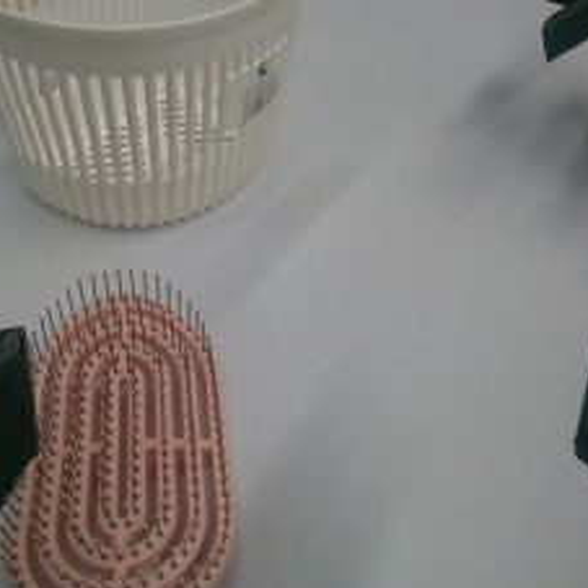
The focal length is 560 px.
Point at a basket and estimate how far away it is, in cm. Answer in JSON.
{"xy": [135, 84], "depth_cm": 22.0}
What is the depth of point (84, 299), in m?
0.248
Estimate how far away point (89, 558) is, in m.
0.172
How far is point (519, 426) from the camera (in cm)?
22.8
